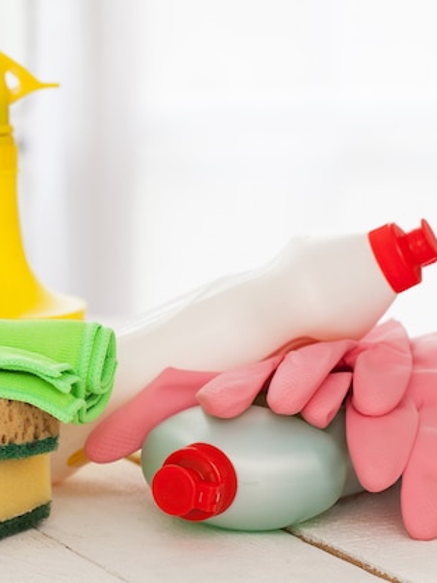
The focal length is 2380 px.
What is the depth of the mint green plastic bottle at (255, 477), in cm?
79.2
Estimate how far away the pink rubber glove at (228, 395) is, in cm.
81.9
